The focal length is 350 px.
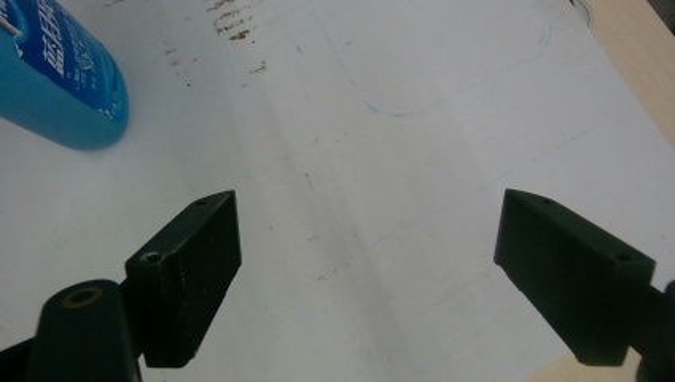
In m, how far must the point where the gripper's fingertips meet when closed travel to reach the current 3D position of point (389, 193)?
0.14

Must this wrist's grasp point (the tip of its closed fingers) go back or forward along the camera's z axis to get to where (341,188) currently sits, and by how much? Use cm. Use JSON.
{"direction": "forward", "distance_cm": 13.5}

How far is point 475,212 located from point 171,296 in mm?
226

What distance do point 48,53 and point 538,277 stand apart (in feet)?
0.78

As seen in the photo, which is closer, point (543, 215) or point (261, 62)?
point (543, 215)

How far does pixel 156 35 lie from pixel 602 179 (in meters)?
0.36

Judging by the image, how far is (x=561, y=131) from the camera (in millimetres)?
265

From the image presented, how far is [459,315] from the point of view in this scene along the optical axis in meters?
0.23

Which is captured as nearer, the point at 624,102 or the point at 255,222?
the point at 255,222

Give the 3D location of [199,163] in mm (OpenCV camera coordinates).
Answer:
(-98, -20, 247)

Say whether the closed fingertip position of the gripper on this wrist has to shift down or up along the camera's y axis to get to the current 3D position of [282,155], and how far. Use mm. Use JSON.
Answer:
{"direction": "up", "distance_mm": 32}

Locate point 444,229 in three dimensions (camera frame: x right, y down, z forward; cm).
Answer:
(7.6, 2.8, 24.5)

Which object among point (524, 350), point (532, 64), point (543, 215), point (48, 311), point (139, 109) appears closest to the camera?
point (48, 311)

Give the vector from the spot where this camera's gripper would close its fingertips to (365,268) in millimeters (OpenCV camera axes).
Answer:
(11, 46, 124)

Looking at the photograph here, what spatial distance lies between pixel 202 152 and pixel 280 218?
2.95 inches

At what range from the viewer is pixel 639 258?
0.06 m

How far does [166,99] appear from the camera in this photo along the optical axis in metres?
0.26

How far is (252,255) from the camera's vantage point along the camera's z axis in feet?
0.77

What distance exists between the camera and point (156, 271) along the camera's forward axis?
0.204 ft

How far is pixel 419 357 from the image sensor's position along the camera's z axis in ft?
0.74

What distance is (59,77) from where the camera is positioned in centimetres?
18.3

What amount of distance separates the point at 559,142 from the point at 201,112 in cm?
27.2

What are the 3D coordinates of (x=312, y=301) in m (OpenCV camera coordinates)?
(-0.016, 0.074, 0.231)

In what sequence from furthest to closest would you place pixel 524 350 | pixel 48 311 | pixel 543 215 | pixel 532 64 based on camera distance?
pixel 532 64 → pixel 524 350 → pixel 543 215 → pixel 48 311

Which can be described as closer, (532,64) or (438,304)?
(438,304)

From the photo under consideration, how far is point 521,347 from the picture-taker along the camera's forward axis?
23.1 centimetres

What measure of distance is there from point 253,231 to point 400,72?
0.16m
